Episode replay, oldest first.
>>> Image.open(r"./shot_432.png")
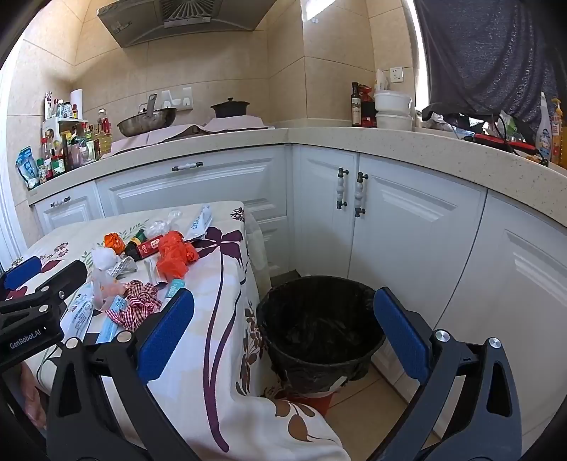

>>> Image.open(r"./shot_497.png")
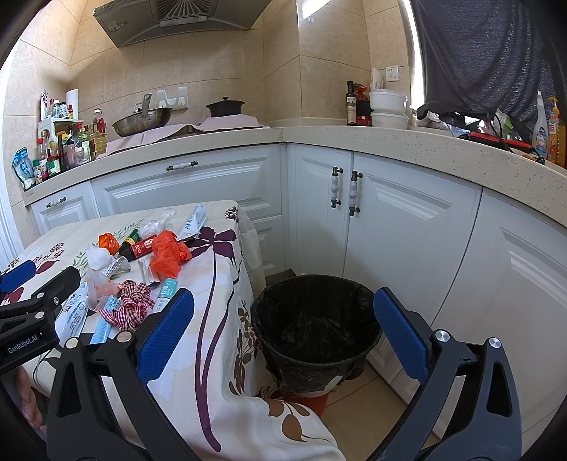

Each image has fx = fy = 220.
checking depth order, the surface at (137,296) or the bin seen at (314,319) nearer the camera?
The surface at (137,296)
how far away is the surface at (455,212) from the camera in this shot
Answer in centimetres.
Roughly 29.4 centimetres
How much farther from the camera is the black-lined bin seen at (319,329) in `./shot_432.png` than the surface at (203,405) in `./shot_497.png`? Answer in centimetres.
40.8 centimetres
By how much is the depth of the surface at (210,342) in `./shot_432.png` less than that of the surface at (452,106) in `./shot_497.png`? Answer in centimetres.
40.8 centimetres
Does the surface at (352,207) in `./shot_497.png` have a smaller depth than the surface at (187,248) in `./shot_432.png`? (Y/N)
N
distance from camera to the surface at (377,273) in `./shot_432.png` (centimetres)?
Roughly 53.8 centimetres
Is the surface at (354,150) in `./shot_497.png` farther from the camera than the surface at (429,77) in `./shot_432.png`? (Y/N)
N
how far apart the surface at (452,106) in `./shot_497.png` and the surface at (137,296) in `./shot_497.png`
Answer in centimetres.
Roughly 108.9 centimetres
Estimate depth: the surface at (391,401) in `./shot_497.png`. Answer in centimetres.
Roughly 51.0 centimetres
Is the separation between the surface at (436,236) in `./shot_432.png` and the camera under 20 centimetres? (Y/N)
N
